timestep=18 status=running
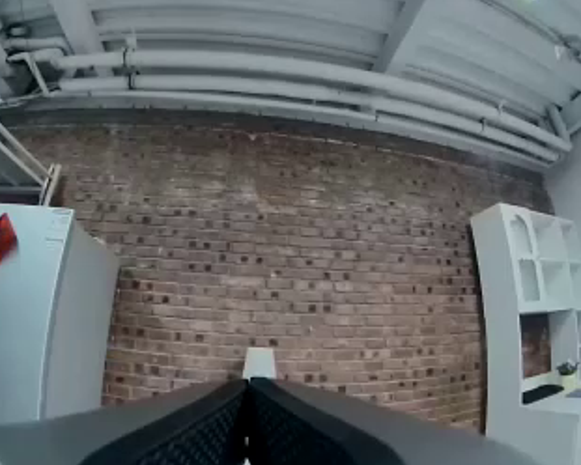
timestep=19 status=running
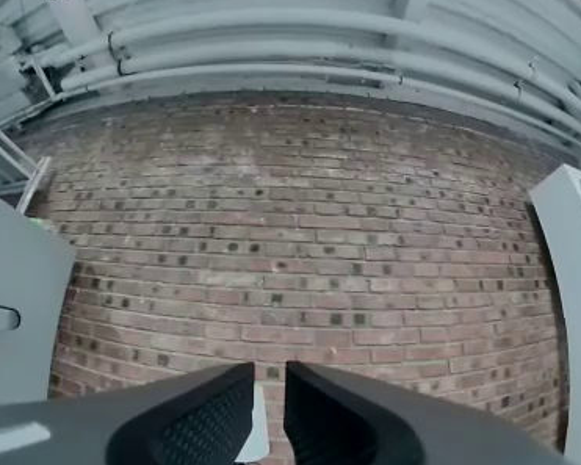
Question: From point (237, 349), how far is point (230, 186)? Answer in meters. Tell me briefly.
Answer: The distance is about 0.61 m.

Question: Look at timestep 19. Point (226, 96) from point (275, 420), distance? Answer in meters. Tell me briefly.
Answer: My estimate is 1.49 m.

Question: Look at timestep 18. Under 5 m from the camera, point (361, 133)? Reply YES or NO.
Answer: YES

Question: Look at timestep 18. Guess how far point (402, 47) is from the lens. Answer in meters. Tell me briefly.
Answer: It's roughly 1.42 m from the lens.

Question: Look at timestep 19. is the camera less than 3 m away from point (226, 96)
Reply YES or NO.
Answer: YES

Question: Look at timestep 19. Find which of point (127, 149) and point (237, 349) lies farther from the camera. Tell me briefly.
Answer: That's point (127, 149).

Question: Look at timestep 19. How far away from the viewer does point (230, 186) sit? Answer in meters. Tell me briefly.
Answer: Estimated at 0.94 m.

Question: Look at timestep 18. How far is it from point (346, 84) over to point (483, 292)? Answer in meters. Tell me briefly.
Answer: Around 1.51 m, point to point.

